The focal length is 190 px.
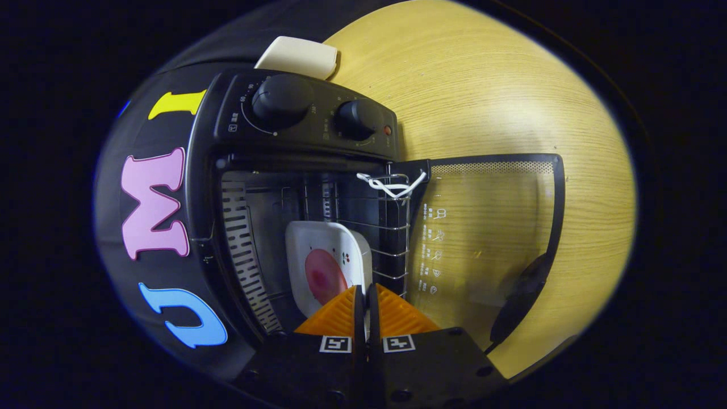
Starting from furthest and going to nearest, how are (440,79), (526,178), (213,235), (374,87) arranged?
(374,87) > (440,79) > (526,178) > (213,235)

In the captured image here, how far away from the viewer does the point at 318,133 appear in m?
0.104

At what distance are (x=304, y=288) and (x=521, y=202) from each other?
26.8 centimetres

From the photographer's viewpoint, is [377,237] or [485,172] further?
[377,237]

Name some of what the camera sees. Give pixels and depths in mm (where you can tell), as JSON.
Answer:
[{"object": "white square plate", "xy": [318, 238], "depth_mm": 184}, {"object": "white cord", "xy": [391, 189]}, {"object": "wooden table", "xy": [483, 85]}, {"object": "wire rack", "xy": [391, 227]}, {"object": "black toaster oven", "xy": [306, 113], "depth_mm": 94}]

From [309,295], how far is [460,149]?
0.850ft

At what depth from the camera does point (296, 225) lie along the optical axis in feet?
0.693

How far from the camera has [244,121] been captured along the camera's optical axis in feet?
0.228

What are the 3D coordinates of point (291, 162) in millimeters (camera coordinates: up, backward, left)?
(34, -101, 46)

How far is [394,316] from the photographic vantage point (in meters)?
0.093

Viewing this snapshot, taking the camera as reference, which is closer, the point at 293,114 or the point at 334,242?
the point at 293,114

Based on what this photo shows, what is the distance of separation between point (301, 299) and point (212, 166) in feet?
0.735

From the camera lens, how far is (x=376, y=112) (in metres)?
0.124

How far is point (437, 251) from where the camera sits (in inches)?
7.04

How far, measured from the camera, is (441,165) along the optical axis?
13.0 centimetres

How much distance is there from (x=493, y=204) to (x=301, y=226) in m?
0.200

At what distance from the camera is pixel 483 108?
12.4 centimetres

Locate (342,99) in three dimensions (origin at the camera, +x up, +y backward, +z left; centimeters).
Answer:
(9.6, -11.4, 2.0)
